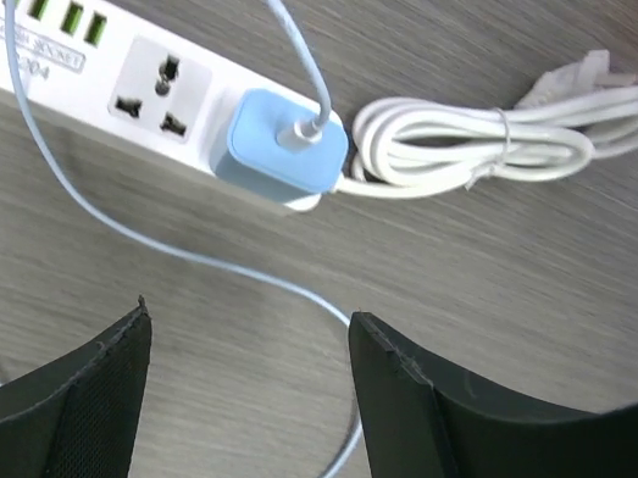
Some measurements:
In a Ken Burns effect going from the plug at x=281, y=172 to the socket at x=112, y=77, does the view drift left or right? Left
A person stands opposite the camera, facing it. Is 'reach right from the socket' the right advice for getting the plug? No
